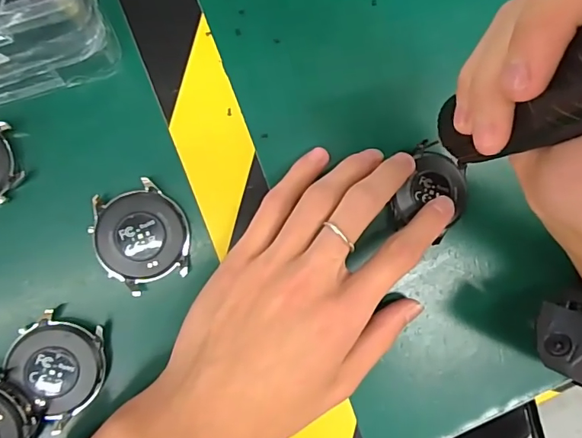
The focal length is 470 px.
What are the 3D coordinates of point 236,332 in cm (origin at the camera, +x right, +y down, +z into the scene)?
(-2.5, 5.1, 21.6)

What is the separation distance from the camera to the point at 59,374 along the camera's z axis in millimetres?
237

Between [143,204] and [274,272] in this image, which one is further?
[143,204]

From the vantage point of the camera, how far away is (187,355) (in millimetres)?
225

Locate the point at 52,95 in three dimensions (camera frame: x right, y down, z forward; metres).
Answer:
(-0.128, -0.066, 0.255)

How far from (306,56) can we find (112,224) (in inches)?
5.42

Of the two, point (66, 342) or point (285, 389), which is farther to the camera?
point (66, 342)

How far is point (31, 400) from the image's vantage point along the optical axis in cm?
23.6

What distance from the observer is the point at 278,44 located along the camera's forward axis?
0.845 feet

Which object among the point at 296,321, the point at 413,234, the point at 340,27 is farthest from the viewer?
the point at 340,27

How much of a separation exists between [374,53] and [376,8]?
26mm

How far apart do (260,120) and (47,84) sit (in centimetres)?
10.7

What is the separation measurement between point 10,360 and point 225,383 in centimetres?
11.0

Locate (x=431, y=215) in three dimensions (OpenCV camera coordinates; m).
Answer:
(0.074, -0.002, 0.243)

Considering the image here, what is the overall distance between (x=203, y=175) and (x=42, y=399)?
134 millimetres

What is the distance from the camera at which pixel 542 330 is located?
0.219m

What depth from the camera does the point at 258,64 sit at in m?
0.257

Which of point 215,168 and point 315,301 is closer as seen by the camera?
point 315,301

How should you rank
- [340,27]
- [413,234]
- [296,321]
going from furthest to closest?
[340,27], [413,234], [296,321]

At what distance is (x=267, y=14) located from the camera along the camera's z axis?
0.257 meters

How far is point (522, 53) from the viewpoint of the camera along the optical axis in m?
0.130

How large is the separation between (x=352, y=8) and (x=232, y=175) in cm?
11.8

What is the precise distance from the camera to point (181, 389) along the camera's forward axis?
217 mm
